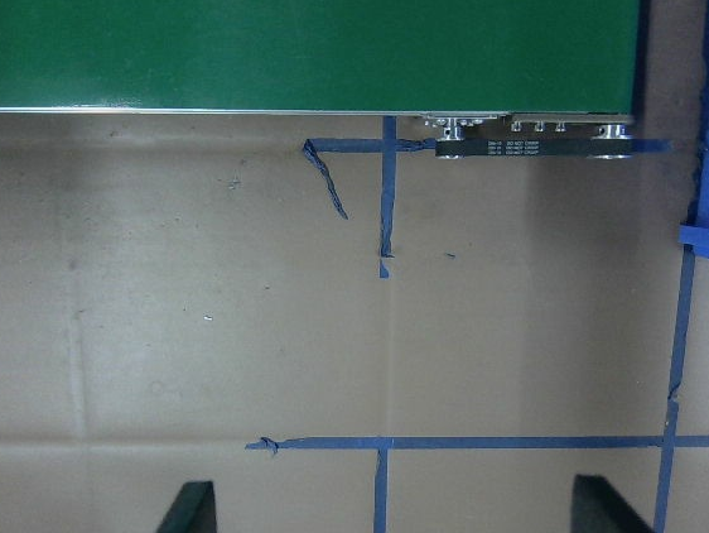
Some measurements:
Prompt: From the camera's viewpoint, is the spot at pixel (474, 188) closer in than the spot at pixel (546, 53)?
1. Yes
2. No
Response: 2. No

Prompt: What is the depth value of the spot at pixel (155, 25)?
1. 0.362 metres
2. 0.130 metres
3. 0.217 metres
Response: 1. 0.362 metres

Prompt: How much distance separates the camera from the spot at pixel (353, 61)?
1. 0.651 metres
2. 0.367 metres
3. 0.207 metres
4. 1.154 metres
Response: 2. 0.367 metres

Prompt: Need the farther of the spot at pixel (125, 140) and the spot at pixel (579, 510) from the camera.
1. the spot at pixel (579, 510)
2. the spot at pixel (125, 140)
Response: 2. the spot at pixel (125, 140)

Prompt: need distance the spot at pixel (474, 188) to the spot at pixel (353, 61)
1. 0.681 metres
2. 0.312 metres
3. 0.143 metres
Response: 3. 0.143 metres

